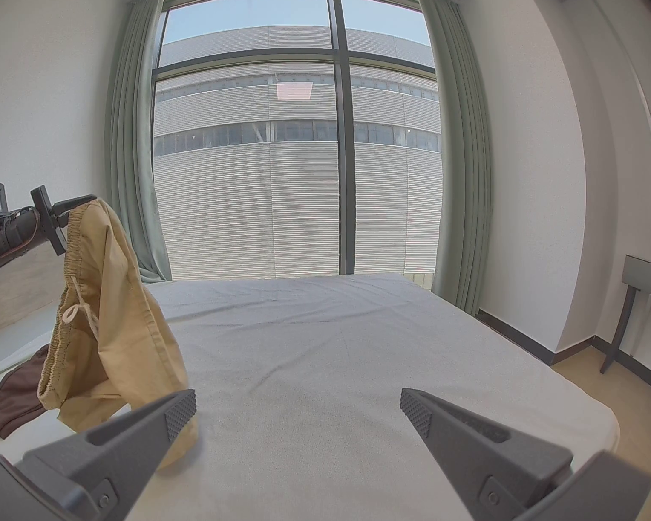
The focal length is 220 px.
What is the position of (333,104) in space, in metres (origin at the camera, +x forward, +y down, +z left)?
(1.490, -1.180, -0.089)

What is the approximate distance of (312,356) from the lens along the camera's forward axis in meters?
0.587

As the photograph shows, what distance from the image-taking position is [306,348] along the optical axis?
2.052ft

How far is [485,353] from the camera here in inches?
22.40

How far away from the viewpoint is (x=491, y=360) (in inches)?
20.84

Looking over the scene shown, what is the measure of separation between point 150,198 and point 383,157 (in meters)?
1.652

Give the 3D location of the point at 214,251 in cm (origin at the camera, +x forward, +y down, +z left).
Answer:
(147.8, -7.7, 80.1)

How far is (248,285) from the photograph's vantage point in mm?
1260

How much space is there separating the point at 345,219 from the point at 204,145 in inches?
44.76

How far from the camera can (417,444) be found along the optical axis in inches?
11.87

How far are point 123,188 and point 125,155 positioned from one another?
0.759 feet

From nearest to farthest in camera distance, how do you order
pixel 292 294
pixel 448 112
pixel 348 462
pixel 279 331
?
pixel 348 462, pixel 279 331, pixel 292 294, pixel 448 112

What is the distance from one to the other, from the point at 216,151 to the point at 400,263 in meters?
1.577

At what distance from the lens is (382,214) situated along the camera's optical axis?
5.188 ft

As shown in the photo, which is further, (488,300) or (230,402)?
(488,300)

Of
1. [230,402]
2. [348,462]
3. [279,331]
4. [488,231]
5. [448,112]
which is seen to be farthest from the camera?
[488,231]

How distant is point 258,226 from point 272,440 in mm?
1391

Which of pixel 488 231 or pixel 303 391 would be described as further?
pixel 488 231

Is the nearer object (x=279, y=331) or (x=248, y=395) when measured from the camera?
(x=248, y=395)

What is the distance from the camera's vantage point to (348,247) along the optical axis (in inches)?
60.66

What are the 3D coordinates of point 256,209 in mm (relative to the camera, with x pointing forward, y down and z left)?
(1499, -367, 482)

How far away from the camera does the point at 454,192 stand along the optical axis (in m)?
1.488

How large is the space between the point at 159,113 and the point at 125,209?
2.623ft
